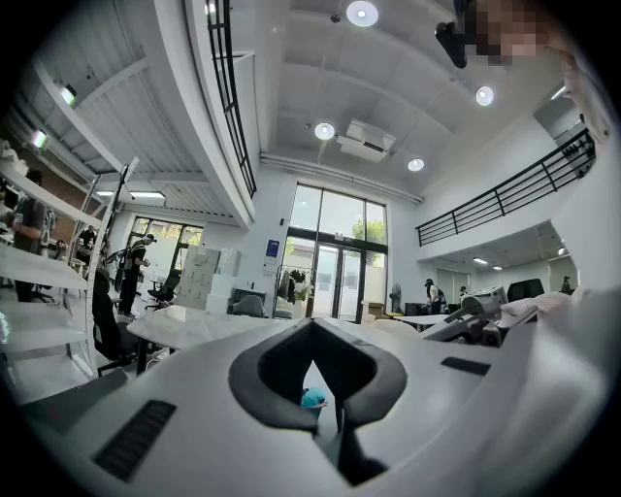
Point column 316, row 149 appears at a camera distance of 4.68 meters.
Of point column 404, row 202 and point column 272, row 303, the camera is closer to point column 272, row 303.
distance from point column 316, row 149 to point column 351, row 199 is roughly 2.25 meters
Seen from the camera, of point column 351, row 199 and point column 234, row 248 the further one is point column 351, row 199.
Point column 354, row 304 sits deeper in the scene than point column 239, row 275, by 0.65 meters.
The segment joining point column 272, row 303 and point column 354, row 304 has a length of 2.48 meters.
A string stretched from point column 404, row 202 to point column 239, row 275 would measure 6.59 meters.
